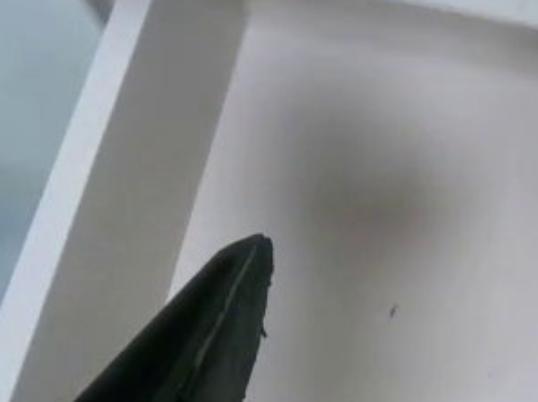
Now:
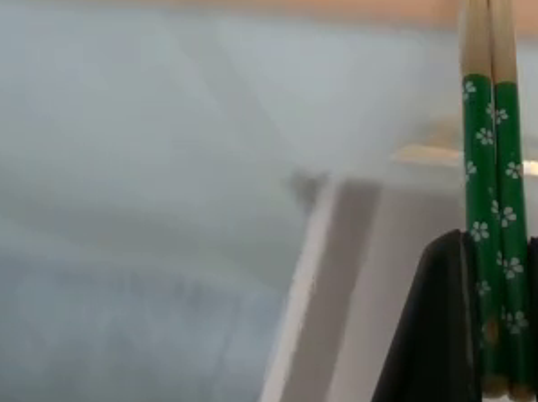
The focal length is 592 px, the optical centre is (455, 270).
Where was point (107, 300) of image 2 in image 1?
out of view
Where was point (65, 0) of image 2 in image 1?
out of view
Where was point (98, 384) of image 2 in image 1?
out of view
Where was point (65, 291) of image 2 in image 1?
out of view
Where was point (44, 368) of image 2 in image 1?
out of view
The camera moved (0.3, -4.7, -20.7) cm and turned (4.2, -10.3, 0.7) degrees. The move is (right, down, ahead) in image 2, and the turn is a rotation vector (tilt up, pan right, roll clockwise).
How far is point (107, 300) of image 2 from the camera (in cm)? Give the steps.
Same point in image 1: out of view, so can't triangulate
Depth ≈ 105.3 cm
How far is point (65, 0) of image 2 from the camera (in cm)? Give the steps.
Same point in image 1: out of view, so can't triangulate
Depth ≈ 30.9 cm
